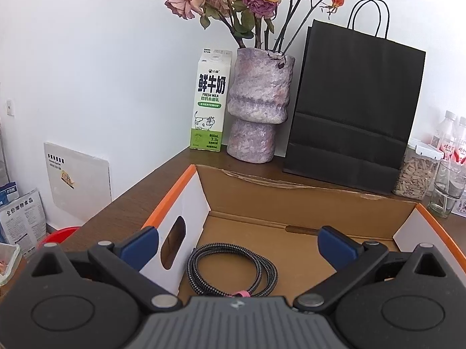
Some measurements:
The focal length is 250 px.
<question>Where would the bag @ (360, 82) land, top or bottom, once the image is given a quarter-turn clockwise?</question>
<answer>Bottom</answer>
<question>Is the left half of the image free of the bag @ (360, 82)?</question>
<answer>Yes</answer>
